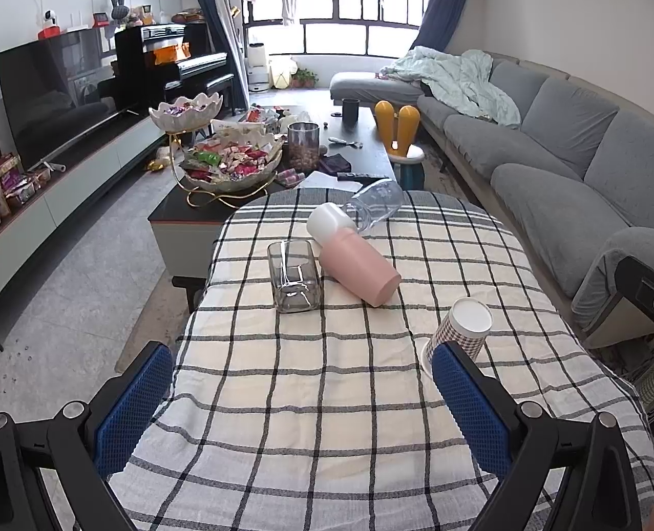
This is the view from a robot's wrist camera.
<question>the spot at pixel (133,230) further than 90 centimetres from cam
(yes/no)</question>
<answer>yes</answer>
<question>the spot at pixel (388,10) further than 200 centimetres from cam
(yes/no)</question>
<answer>yes</answer>
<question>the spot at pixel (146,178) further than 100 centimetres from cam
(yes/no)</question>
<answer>yes</answer>
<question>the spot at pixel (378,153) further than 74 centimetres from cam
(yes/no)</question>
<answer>yes</answer>
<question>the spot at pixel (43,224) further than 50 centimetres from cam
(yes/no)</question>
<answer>yes</answer>
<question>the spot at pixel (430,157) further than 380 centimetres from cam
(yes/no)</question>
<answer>no</answer>
